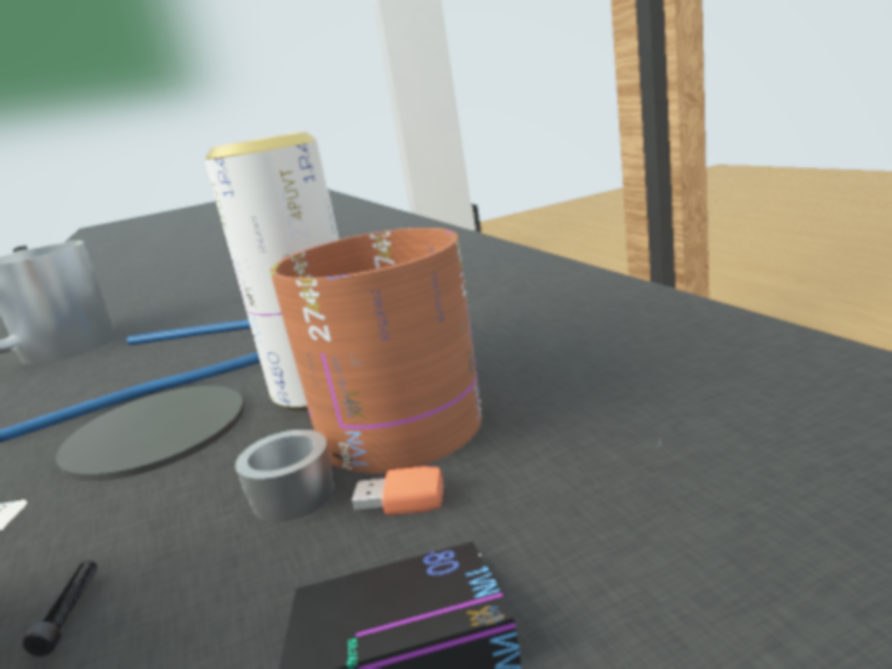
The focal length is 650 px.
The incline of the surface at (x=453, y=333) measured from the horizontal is 89°.
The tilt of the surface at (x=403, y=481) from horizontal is 1°.
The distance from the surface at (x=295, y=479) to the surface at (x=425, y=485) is 4.8 centimetres.
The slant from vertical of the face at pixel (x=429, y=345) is 1°.
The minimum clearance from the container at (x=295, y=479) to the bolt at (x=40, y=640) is 5.4 centimetres.
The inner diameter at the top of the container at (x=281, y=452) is 2.6 centimetres.
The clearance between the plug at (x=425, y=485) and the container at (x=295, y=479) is 1.2 centimetres.
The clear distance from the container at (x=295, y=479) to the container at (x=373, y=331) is 0.6 centimetres.
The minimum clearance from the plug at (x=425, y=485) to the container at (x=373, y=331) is 1.3 centimetres.
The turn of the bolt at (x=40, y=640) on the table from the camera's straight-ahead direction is 2°.
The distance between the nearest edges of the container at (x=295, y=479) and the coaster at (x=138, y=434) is 6.1 centimetres.
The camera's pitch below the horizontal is 20°.
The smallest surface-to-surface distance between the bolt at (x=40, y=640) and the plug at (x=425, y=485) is 9.2 centimetres.
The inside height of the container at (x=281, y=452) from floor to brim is 1.6 centimetres.
